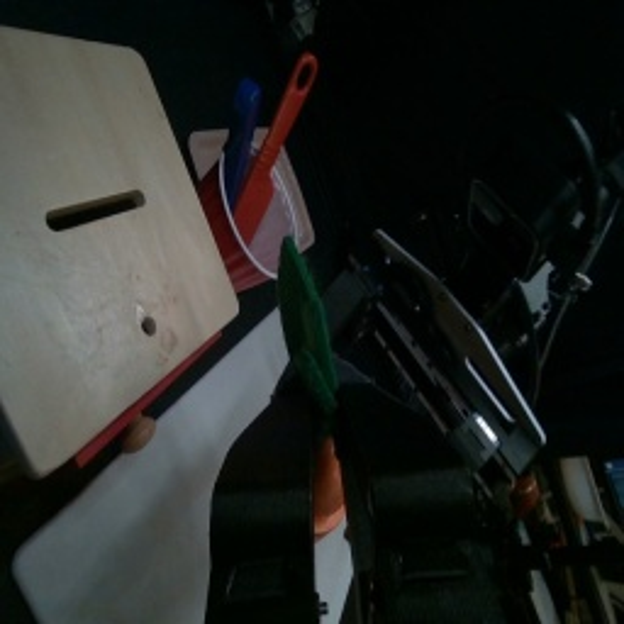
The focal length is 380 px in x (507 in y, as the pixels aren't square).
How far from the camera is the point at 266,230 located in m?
0.384
